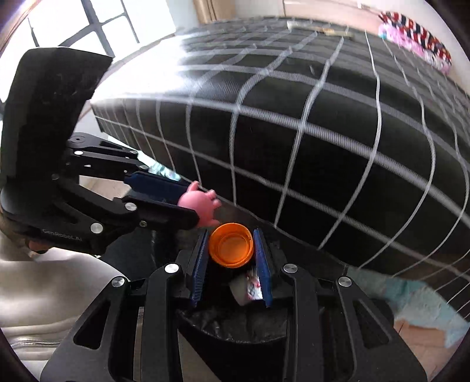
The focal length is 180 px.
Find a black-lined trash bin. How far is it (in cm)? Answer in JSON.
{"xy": [235, 326], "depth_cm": 16.8}
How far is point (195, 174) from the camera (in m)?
0.198
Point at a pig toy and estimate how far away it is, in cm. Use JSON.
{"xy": [197, 203], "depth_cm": 13.0}
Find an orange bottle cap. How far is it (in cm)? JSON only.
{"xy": [231, 245], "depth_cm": 11.2}
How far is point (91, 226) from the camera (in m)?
0.066
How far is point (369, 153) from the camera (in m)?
0.083
